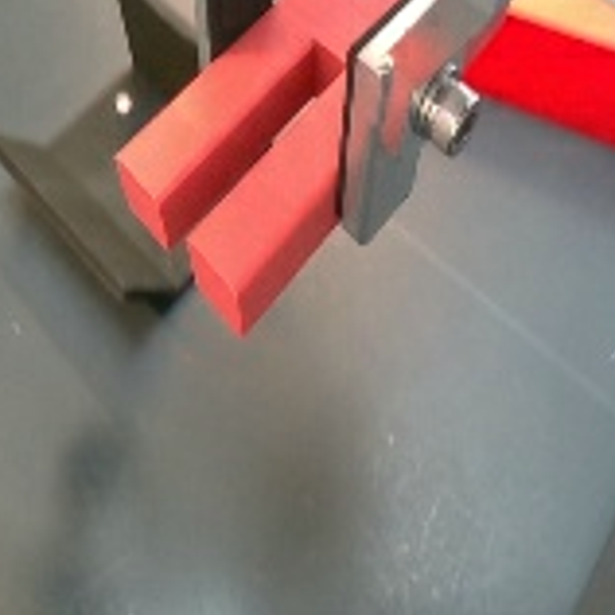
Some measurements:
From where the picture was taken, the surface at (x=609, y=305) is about 12 inches away.
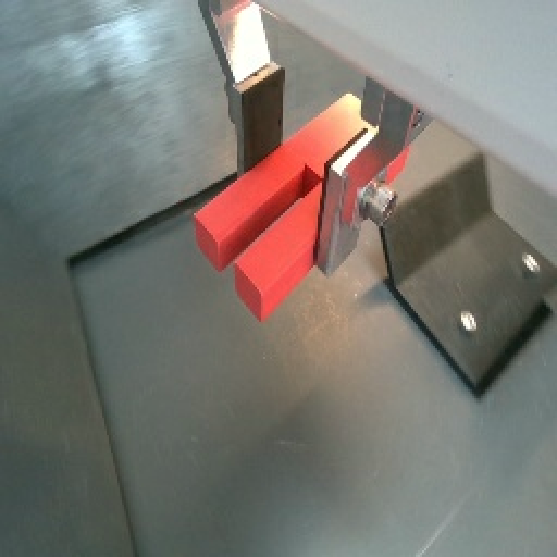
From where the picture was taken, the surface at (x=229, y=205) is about 5 inches away.
